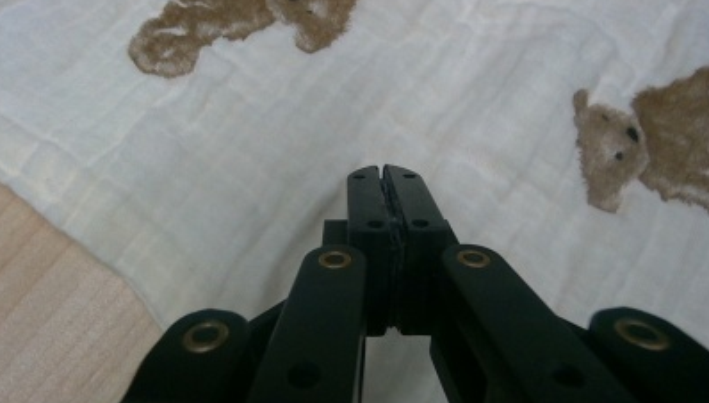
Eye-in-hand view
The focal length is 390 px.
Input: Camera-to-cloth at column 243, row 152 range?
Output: Approx. 11.7 cm
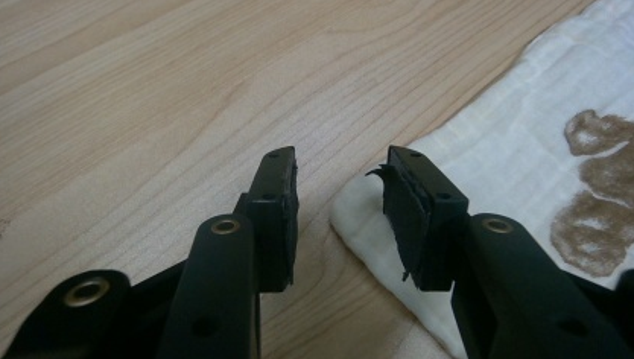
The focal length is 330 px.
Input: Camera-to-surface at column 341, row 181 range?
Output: Approx. 12.2 cm
